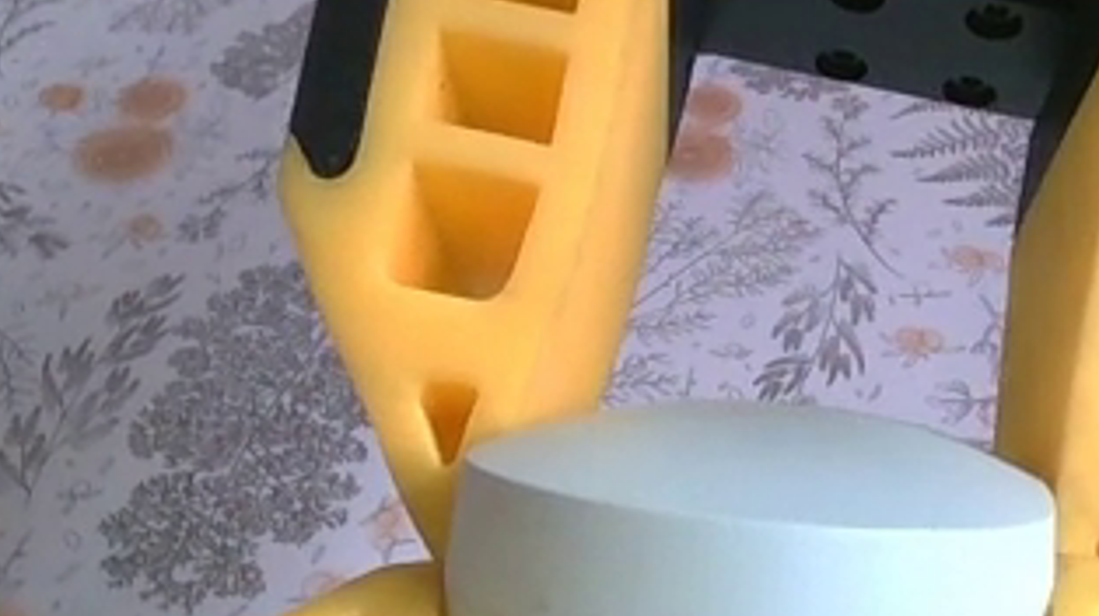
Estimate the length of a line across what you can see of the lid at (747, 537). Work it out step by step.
True size ≈ 3.5 cm
Edge pixels: (455, 518), (1052, 558)
Size in pixels = √((1052 - 455)² + (558 - 518)²) = 598 px
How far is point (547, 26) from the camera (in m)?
0.109
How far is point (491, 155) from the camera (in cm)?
10.7
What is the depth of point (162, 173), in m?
0.563
